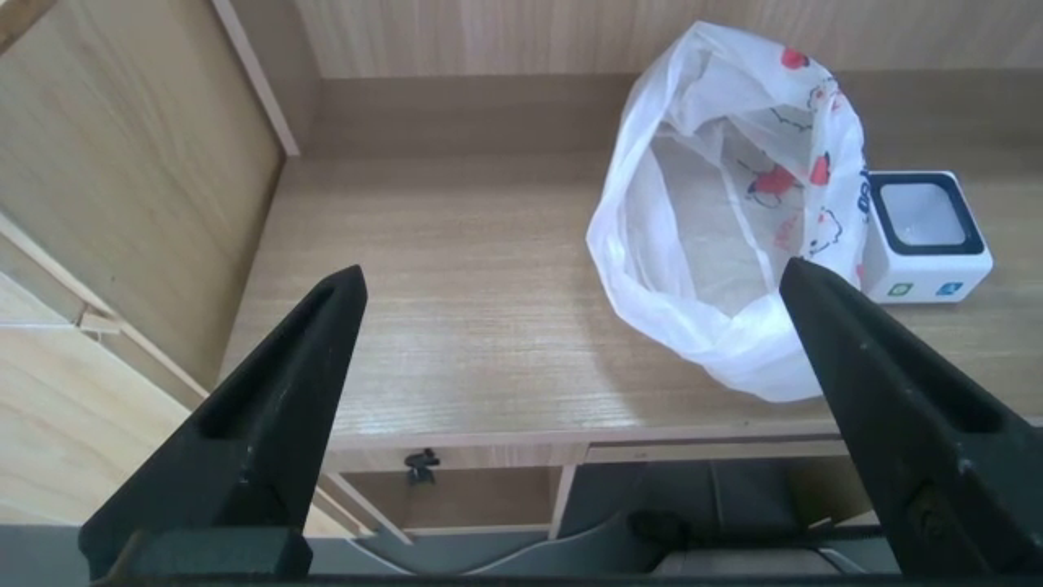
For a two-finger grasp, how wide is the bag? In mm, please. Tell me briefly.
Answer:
Just about 214 mm.
